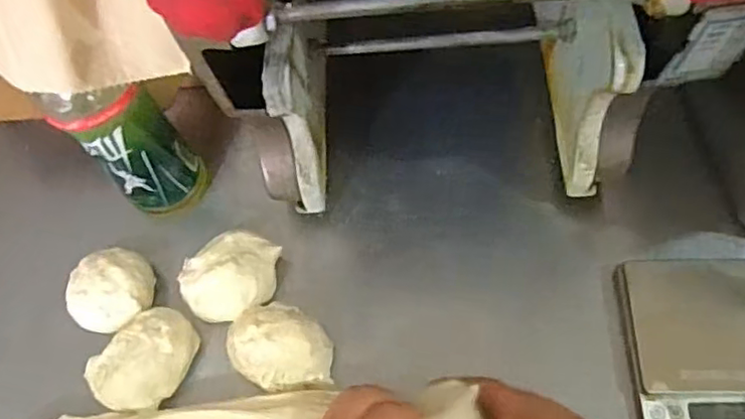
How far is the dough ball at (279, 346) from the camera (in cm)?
48.7
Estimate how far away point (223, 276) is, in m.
0.497
